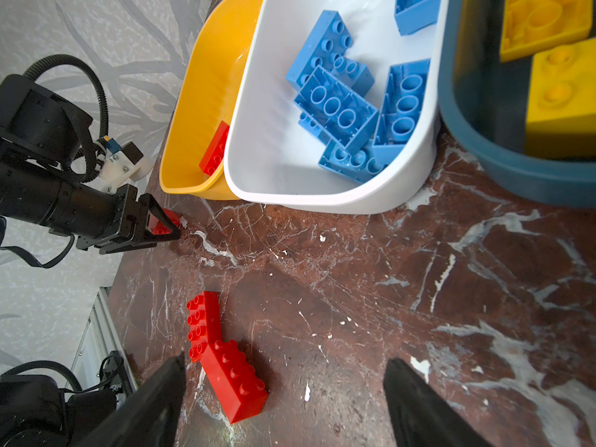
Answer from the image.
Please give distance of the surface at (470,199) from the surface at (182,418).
around 13.6 inches

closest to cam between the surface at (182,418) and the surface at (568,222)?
the surface at (568,222)

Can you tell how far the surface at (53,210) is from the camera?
around 9.8 inches

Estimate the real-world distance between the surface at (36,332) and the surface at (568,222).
around 32.8 inches

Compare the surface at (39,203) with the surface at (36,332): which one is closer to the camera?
the surface at (39,203)

